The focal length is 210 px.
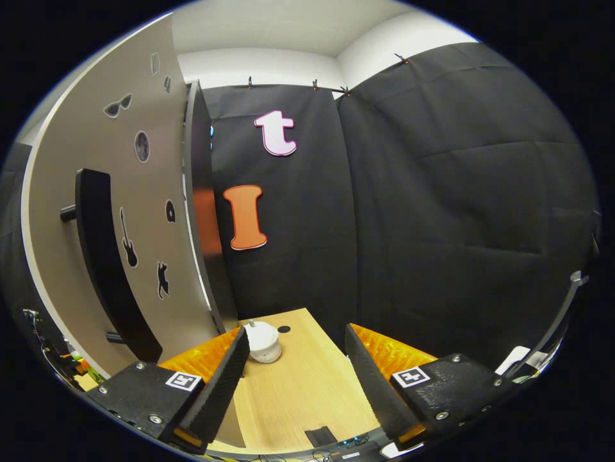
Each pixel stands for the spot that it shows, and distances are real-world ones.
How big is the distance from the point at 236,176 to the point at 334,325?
3.529 ft

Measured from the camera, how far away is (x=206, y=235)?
47.7 cm

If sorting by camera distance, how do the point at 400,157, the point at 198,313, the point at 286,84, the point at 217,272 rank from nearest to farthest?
the point at 198,313 < the point at 217,272 < the point at 400,157 < the point at 286,84

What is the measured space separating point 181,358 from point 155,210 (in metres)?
0.229

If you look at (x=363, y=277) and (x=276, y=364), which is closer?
(x=276, y=364)

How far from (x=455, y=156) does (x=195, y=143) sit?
0.798 metres

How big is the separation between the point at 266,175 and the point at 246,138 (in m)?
0.238

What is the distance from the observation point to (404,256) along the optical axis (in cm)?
83.4

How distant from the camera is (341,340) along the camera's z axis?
1.141m

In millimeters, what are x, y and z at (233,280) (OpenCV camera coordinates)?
(-351, 266, 915)

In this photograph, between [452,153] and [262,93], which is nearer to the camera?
[452,153]

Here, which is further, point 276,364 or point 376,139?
point 376,139

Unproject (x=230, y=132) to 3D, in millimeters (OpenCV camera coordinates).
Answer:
(-364, -545, 845)

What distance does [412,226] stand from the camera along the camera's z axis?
0.780 m

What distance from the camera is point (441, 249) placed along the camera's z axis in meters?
0.658

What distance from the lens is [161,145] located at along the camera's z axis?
0.239 metres

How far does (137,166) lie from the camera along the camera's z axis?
6.56 inches

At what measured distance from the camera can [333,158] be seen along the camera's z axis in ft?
3.379

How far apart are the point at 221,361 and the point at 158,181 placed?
0.283m

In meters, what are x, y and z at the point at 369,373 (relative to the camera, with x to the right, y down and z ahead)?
(0.035, 0.086, 0.082)

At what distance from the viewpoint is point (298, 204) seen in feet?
3.254

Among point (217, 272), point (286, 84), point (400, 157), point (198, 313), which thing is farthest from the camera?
point (286, 84)

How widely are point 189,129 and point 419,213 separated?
2.709 ft
